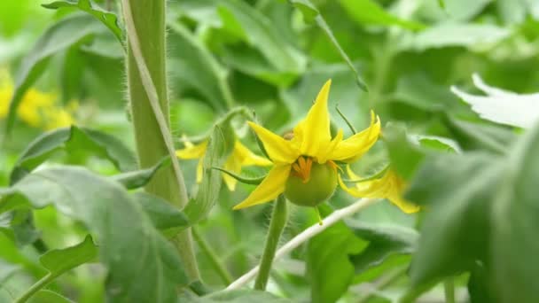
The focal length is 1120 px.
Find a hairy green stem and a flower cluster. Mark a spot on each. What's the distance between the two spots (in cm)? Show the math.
Hairy green stem: at (272, 241), depth ≈ 23.6 cm
Flower cluster: at (308, 161), depth ≈ 22.5 cm
Difference across the image ≈ 1.8 cm
Depth difference = 23.6 − 22.5 = 1.1 cm
Total distance = √(difference across the image² + depth difference²) = √(1.8² + 1.1²) = 2.1 cm
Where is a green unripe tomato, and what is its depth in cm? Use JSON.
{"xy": [313, 186], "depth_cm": 22.5}
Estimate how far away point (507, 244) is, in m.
0.16
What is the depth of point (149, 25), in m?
0.23
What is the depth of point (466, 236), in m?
0.17
